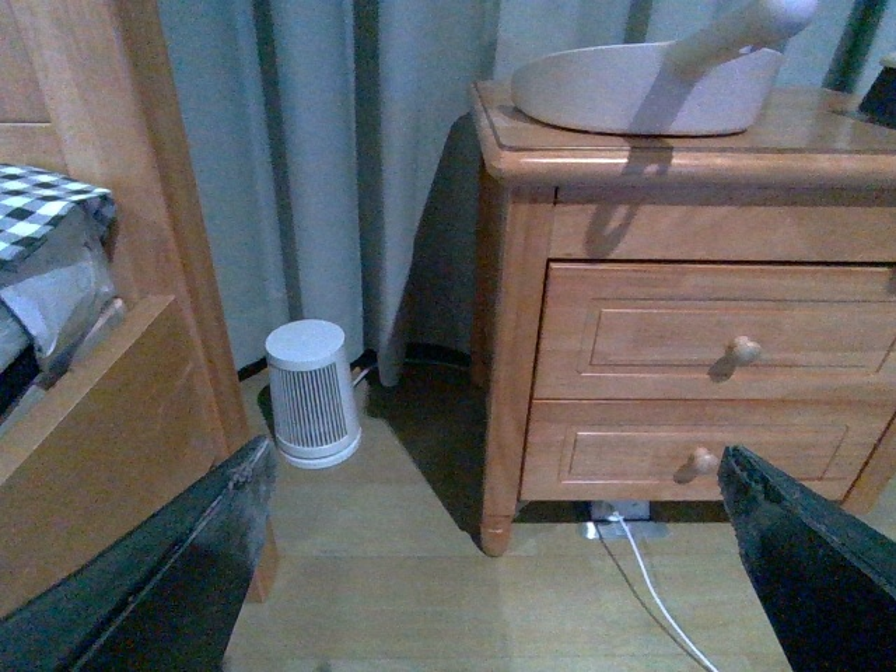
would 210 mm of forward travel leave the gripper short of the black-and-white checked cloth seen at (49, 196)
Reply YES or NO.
YES

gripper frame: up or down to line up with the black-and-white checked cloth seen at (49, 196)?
down

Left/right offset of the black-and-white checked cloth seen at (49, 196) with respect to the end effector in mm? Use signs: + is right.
-256

